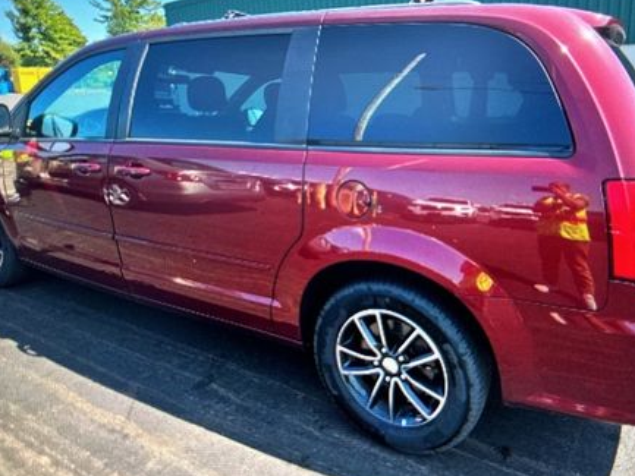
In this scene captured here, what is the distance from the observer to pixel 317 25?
2.31m

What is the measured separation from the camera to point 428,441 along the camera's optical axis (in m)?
2.15

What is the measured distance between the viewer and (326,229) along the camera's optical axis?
7.07 feet

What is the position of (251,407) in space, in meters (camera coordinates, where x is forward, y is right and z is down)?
(2.56, -0.33, 0.86)

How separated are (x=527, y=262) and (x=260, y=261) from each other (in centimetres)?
123

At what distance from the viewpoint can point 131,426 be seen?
8.06 ft

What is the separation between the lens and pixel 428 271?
1.93 m

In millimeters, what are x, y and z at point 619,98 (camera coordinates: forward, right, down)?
(1686, 1059, -489)

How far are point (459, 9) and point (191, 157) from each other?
143 centimetres

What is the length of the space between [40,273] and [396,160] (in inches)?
142

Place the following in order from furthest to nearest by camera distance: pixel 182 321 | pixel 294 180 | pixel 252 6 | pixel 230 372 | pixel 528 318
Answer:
pixel 252 6 → pixel 182 321 → pixel 230 372 → pixel 294 180 → pixel 528 318

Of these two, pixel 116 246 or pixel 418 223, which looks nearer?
pixel 418 223

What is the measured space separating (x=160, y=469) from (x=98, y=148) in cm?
182

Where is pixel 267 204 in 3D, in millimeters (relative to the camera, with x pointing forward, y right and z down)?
(2312, -225, -156)

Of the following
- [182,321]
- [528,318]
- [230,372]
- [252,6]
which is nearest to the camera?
[528,318]

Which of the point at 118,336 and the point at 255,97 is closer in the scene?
the point at 255,97

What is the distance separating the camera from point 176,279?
2828mm

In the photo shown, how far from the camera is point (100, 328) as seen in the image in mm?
3433

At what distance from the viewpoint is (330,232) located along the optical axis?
7.04 feet

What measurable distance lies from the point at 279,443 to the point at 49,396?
4.29ft

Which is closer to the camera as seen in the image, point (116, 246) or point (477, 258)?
point (477, 258)

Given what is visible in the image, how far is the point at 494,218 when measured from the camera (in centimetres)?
178

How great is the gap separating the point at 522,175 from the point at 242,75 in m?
1.56
